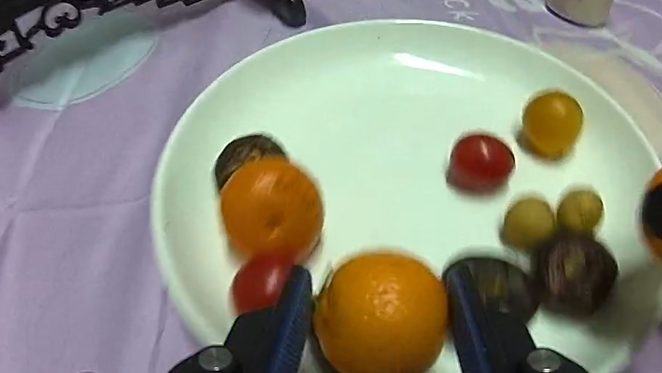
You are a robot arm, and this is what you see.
Prompt: To get to the plate at [370, 106] in this view, which way must the tomato at [479, 161] slide, left or right?
Response: left

Prompt: Is a finger opening of 3 inches too small for the tomato at [479, 161]?
Response: No

